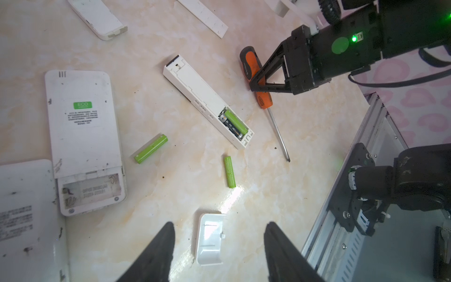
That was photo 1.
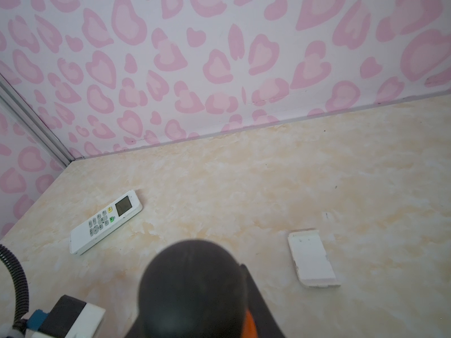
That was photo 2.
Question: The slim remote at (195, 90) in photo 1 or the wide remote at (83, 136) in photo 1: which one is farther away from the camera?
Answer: slim remote

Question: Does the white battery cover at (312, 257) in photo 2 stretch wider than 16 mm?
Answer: Yes.

